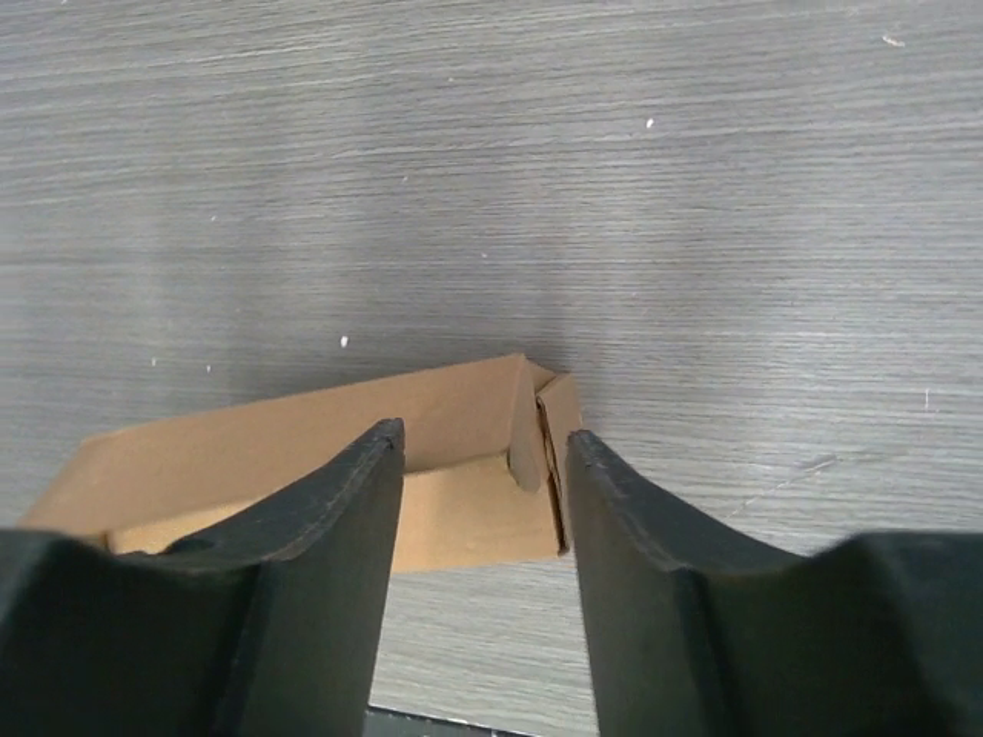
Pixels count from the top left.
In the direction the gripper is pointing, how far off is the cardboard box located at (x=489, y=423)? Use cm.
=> 2.6 centimeters or so.
